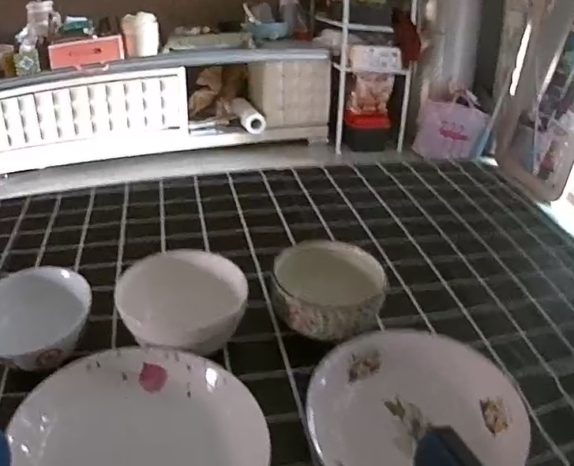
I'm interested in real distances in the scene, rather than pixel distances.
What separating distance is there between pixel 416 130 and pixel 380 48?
42.0 centimetres

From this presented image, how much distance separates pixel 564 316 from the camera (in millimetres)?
494

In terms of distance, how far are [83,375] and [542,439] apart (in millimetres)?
391

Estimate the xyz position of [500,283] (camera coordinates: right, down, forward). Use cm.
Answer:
(25.9, 5.4, 54.3)

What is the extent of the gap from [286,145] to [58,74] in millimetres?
966

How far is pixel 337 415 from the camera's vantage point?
354 millimetres

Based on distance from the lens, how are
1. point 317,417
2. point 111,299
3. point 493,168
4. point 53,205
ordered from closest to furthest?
1. point 317,417
2. point 111,299
3. point 53,205
4. point 493,168

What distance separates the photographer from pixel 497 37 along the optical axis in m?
1.95

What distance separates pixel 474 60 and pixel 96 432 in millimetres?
2200

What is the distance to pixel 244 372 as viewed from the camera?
40.5 cm

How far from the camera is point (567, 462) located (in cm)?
32.5

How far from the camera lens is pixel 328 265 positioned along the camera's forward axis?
1.558ft

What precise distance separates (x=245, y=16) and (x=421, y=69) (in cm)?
79.6

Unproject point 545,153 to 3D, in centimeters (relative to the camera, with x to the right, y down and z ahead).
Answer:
(129.0, -41.8, 214.5)

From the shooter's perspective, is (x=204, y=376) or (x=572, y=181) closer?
(x=204, y=376)

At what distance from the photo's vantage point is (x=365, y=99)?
6.420ft

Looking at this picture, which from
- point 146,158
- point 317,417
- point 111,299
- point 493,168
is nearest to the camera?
point 317,417

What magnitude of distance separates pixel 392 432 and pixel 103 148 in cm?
170.9

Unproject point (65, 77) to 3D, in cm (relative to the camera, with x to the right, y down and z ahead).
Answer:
(-78.4, -58.9, 157.7)

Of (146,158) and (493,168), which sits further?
(146,158)

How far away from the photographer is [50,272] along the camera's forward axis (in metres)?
0.42

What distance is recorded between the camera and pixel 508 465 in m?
0.30

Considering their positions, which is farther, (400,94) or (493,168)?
(400,94)
